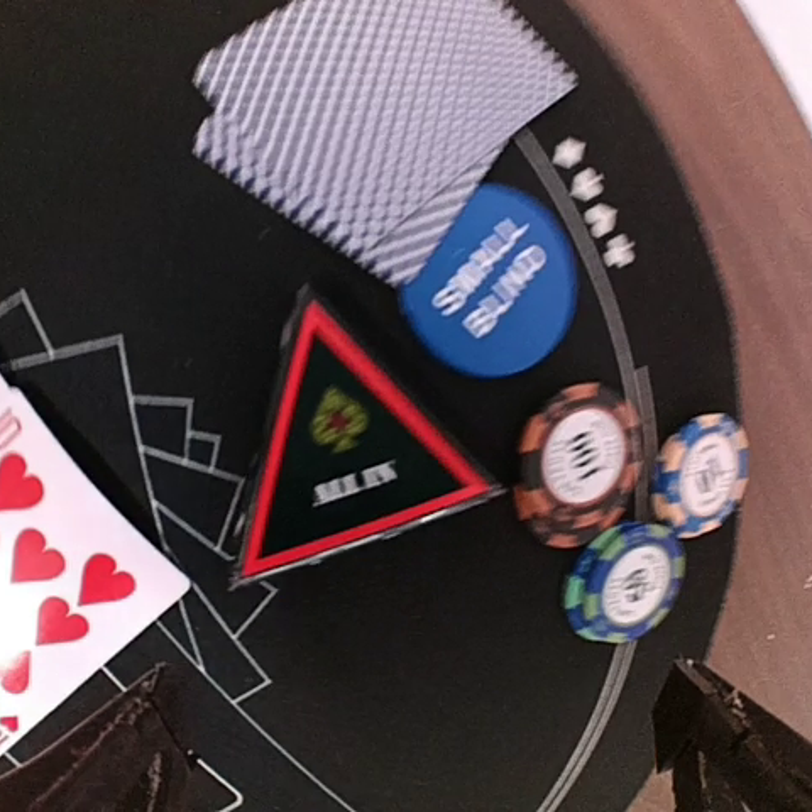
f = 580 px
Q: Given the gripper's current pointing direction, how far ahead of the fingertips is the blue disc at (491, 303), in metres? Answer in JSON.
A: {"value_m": 0.08}
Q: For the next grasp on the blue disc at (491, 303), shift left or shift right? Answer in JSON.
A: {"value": "right"}
